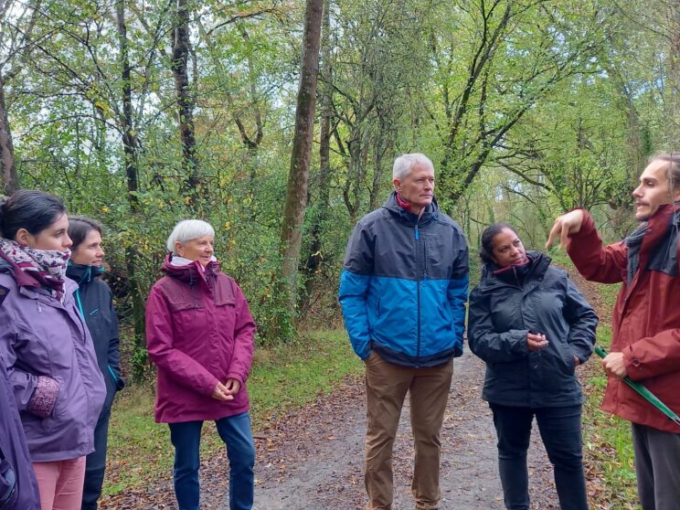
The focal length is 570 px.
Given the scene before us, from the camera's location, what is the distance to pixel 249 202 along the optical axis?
9.51 m

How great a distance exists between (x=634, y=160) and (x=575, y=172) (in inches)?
275

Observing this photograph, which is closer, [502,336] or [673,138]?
[502,336]

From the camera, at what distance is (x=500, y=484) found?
16.4ft

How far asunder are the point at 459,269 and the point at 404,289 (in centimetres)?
49

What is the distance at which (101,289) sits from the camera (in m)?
3.67

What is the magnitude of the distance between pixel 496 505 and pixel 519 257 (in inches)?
83.0

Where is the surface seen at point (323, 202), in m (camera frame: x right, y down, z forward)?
(-0.41, -1.21, 13.23)

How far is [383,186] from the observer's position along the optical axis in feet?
45.0

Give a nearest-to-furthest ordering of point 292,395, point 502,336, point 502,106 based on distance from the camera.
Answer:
point 502,336, point 292,395, point 502,106

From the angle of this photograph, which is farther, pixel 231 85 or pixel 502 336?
pixel 231 85

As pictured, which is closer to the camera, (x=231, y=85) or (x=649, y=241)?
(x=649, y=241)

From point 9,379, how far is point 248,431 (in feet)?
5.81

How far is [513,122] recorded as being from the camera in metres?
17.0

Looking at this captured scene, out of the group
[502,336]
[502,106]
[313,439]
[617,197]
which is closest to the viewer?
[502,336]

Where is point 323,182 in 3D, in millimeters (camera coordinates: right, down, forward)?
(-413, -1690, 13314)

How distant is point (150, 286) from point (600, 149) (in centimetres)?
1966

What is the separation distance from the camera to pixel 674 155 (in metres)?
2.97

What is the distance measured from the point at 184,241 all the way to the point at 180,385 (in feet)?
3.16

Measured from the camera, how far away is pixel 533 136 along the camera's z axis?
63.2 feet

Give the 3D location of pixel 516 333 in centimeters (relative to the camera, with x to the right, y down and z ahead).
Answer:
(110, 49, 361)

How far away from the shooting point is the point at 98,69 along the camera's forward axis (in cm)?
787

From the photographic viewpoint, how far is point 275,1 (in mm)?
11074
